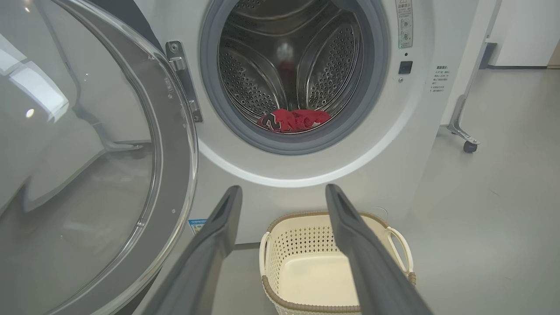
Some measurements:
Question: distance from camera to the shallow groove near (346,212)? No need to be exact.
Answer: around 8 centimeters

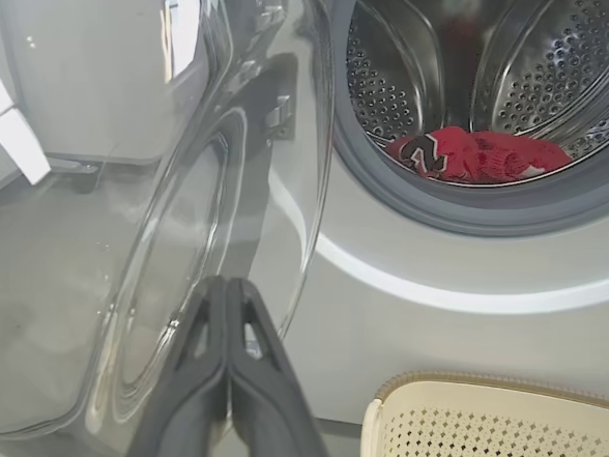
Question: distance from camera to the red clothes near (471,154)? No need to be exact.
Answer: around 53 centimeters

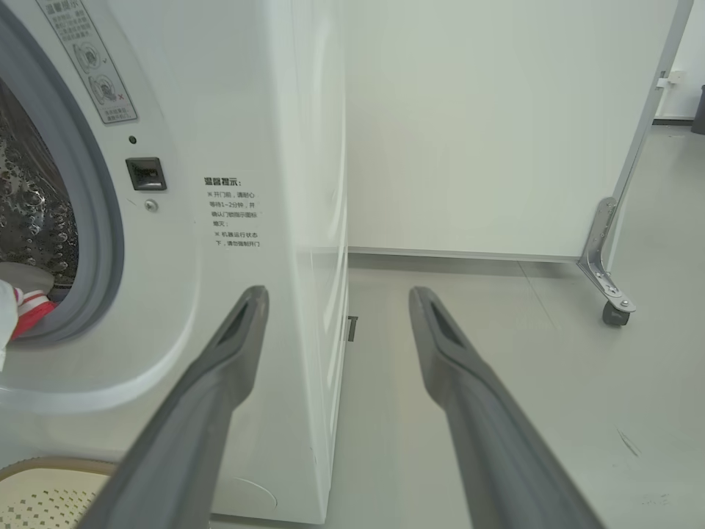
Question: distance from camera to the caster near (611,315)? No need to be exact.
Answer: around 78 centimeters

